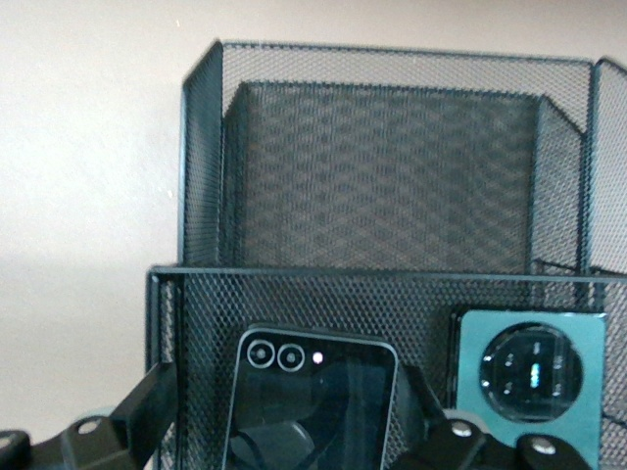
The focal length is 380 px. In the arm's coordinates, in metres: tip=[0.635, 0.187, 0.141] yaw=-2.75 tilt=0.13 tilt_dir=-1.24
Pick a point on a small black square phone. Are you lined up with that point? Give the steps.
Small black square phone: pixel (309, 403)
Where the gripper would land: (291, 370)
Gap right in the picture ≈ 0.007 m
Gap up in the picture ≈ -0.016 m
Picture right, in the arm's axes = (cos(yaw), sin(yaw)) = (cos(-2.75), sin(-2.75)) = (-0.924, -0.382)
Picture up, in the arm's axes = (-sin(yaw), cos(yaw)) = (0.382, -0.924)
Move = gap right · picture right + gap up · picture up = 0.007 · (-0.924, -0.382) + (-0.016) · (0.382, -0.924) = (-0.013, 0.012) m
Goal = tip + move = (0.635, 0.187) + (-0.013, 0.012) = (0.622, 0.199) m
Distance to move = √((-0.013)² + 0.012²) = 0.018 m
Lined up (within 0.02 m)? 0.018 < 0.02, so yes
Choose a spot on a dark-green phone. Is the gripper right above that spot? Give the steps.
Dark-green phone: pixel (529, 385)
Where the gripper would land: (291, 370)
Gap right in the picture ≈ 0.107 m
Gap up in the picture ≈ -0.010 m
Picture right, in the arm's axes = (cos(yaw), sin(yaw)) = (cos(-2.75), sin(-2.75)) = (-0.924, -0.382)
Picture up, in the arm's axes = (-sin(yaw), cos(yaw)) = (0.382, -0.924)
Move = gap right · picture right + gap up · picture up = 0.107 · (-0.924, -0.382) + (-0.010) · (0.382, -0.924) = (-0.103, -0.032) m
Goal = tip + move = (0.635, 0.187) + (-0.103, -0.032) = (0.532, 0.155) m
Distance to move = √((-0.103)² + (-0.032)²) = 0.108 m
Lined up (within 0.02 m)? 0.108 ≥ 0.02, so no
